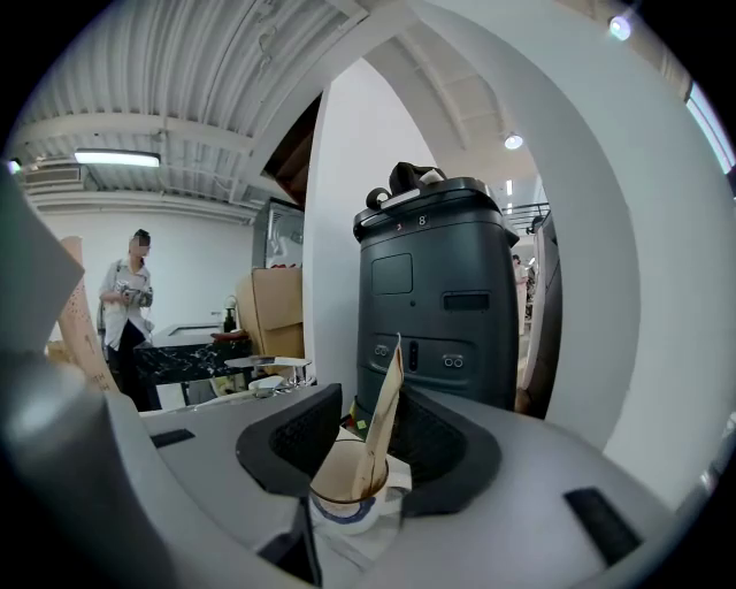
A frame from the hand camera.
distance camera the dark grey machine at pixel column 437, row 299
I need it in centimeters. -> 45.5 centimeters
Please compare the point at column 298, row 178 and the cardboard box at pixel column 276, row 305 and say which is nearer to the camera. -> the cardboard box at pixel column 276, row 305
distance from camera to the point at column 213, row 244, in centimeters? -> 225.3 centimeters
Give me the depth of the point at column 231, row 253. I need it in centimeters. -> 250.0 centimeters
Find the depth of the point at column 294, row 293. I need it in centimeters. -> 75.5 centimeters
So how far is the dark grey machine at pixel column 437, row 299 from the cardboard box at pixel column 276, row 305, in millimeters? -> 622 millimeters
